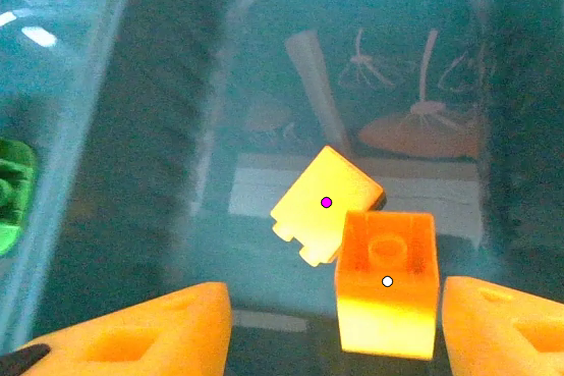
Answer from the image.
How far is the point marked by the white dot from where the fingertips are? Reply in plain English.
The gap is 3.2 centimeters.

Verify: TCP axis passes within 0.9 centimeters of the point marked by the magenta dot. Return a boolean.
false

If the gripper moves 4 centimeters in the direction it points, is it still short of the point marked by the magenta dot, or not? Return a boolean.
true

